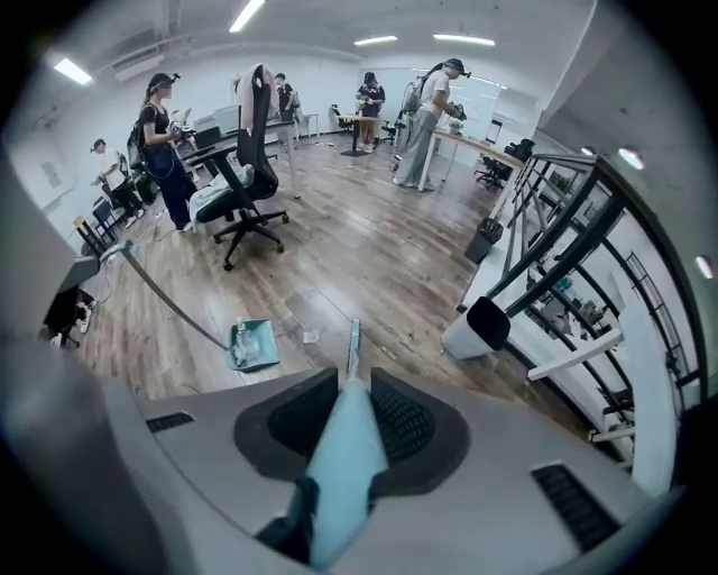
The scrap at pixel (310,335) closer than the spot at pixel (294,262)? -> yes
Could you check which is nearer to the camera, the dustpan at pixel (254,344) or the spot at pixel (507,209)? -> the dustpan at pixel (254,344)
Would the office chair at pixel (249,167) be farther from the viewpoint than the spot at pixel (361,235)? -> no
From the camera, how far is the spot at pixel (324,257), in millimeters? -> 1128 mm
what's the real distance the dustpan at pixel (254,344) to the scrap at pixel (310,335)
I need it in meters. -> 0.293 m
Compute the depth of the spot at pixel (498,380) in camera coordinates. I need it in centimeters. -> 70.2 cm
